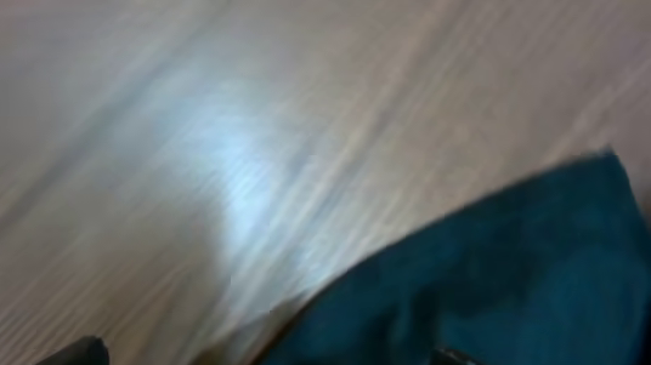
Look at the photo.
how much distance between gripper fingers and the dark cloth at pixel <488, 304>
=> 184 mm.
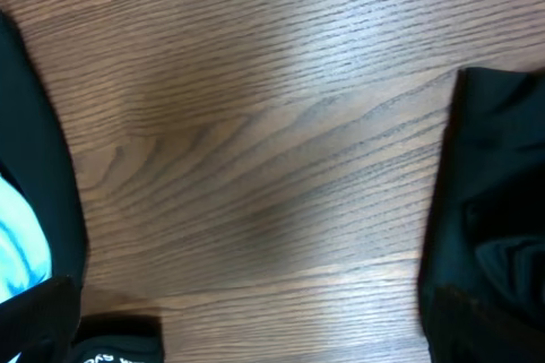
how much distance between gripper fingers and the black T-shirt at pixel <527, 189>
=> 221 mm.
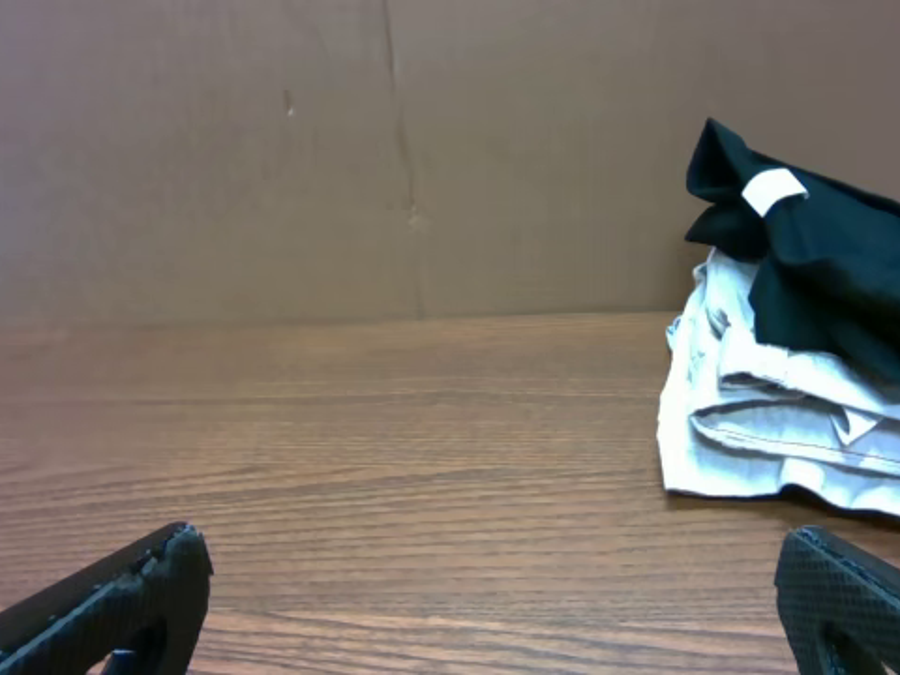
how much distance between gripper fingers and the black T-shirt at pixel <872, 272>
=> 289 mm.
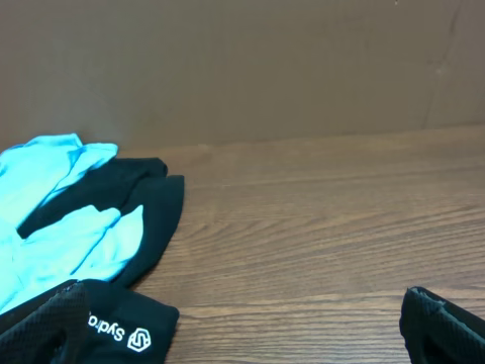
how much distance between gripper fingers and the logo garment at pixel <130, 324>
=> 206 mm.
